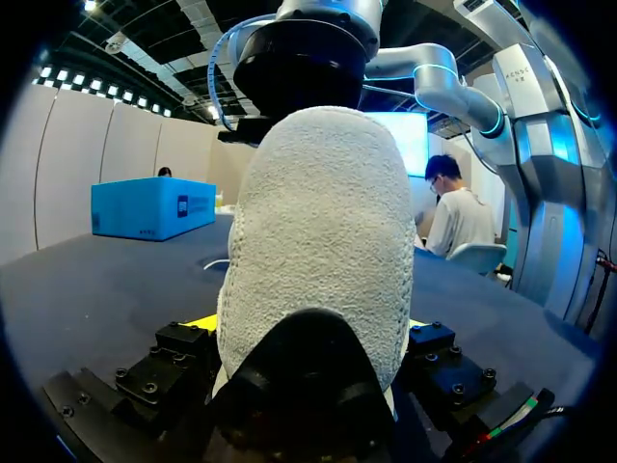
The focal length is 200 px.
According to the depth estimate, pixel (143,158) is 1630 mm from the camera.
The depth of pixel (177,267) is 244 mm.
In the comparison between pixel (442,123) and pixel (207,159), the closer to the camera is pixel (207,159).
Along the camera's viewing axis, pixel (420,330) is 70 mm out.
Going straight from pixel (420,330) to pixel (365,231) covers 53 mm.
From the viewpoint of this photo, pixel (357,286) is 54 mm away.
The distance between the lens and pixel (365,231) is 57 mm.
